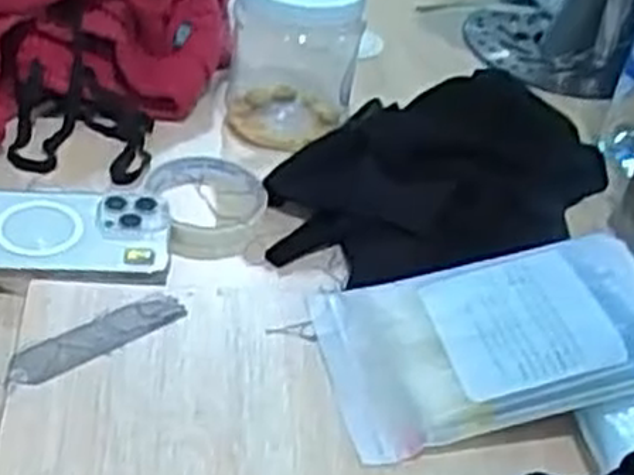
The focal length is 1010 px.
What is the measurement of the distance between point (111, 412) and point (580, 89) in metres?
0.580

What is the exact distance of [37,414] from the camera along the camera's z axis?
0.485 m

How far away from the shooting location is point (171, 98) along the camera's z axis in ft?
2.477

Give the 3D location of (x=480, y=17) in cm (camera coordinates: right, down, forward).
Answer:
(15.6, -21.1, 97.1)

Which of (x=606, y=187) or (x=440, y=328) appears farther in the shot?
(x=606, y=187)

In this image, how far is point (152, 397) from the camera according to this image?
49.9cm

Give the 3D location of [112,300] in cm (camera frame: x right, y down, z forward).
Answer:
(-11.1, 3.4, 54.6)

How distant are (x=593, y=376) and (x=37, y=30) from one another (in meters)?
0.449

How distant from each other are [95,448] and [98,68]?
1.199ft

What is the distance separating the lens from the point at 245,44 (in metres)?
0.817

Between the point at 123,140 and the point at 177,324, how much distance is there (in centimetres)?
24.2

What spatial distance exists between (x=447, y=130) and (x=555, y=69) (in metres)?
0.252

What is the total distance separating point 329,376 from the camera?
532 mm

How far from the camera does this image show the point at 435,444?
49.7 cm

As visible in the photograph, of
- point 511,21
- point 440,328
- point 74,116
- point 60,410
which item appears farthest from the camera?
point 511,21

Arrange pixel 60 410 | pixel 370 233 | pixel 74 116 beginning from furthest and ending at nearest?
pixel 74 116 > pixel 370 233 > pixel 60 410

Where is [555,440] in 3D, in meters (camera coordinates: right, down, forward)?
(0.116, 0.099, 0.507)

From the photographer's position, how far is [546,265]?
21.95 inches

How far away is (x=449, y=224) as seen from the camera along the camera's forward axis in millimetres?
697

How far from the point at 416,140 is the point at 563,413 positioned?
0.269 meters

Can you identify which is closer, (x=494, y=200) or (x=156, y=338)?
(x=156, y=338)

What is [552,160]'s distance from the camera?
0.736 meters

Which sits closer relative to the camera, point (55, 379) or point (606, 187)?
point (55, 379)
